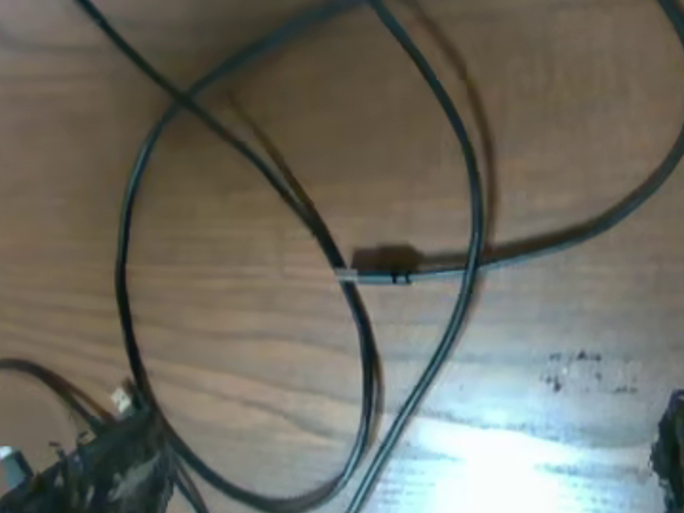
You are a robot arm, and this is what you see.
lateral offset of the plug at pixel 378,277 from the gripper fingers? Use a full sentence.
The horizontal offset in the image from the tool tip to the plug at pixel 378,277 is 1.1 cm left.
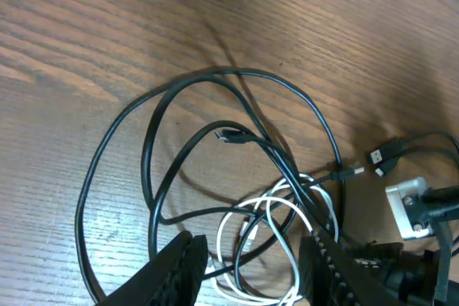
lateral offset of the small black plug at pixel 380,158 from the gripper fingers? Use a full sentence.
The horizontal offset in the image from the tool tip to the small black plug at pixel 380,158 is 13.6 cm right.
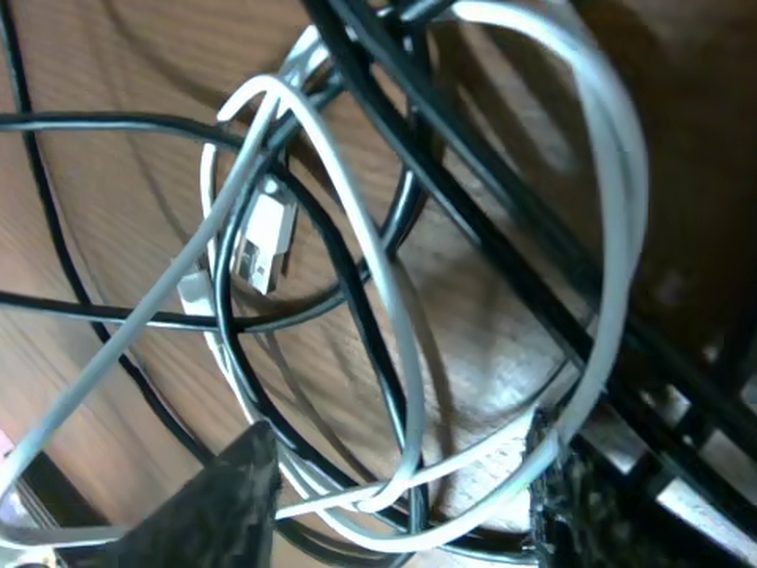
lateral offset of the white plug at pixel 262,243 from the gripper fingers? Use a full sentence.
The horizontal offset in the image from the tool tip to the white plug at pixel 262,243 is 3.2 cm left.
